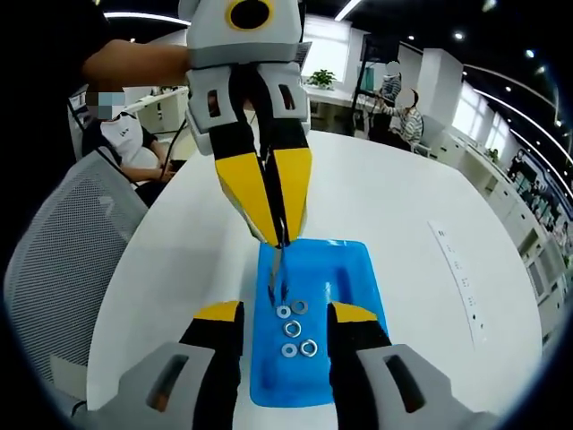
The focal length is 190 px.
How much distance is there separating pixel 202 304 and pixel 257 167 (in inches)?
7.17

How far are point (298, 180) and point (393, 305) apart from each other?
22.3 centimetres

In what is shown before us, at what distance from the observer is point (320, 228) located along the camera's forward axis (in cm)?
29.6

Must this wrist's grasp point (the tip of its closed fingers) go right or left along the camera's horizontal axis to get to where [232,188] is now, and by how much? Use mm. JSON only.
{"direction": "left", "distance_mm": 29}

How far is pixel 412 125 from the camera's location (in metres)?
1.417

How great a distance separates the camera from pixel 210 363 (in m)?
0.050

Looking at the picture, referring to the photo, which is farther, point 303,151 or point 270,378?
point 270,378

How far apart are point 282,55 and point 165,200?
0.324 metres

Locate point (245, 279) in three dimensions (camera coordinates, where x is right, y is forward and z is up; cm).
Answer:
(-5.2, 22.2, -7.5)

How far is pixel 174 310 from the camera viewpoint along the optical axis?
0.576 feet

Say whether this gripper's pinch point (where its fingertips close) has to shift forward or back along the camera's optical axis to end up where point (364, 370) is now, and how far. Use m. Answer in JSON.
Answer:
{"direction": "back", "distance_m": 0.081}

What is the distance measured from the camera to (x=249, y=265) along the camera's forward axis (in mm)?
237

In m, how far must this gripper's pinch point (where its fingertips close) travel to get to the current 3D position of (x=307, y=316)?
0.085

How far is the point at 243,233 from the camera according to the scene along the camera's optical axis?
0.899ft

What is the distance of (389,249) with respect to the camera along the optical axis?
0.276 m

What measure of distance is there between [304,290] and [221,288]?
10.1cm

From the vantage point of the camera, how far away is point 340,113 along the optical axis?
2316mm

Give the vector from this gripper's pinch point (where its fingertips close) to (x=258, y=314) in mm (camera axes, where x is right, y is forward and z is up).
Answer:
(-30, 22, -21)

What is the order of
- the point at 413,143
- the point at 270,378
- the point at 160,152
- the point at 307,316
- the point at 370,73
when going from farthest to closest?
the point at 413,143
the point at 370,73
the point at 160,152
the point at 307,316
the point at 270,378

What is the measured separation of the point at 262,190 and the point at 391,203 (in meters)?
0.369

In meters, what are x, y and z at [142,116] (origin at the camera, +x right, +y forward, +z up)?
(-2.575, 2.241, 1.812)

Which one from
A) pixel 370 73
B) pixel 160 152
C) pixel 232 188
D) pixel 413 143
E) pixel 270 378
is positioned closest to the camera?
pixel 232 188

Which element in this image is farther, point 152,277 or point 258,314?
point 152,277

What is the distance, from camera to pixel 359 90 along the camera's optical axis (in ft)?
4.459

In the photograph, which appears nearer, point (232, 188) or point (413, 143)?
point (232, 188)

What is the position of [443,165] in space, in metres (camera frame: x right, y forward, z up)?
(0.761, 0.664, 0.263)

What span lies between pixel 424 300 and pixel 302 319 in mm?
189
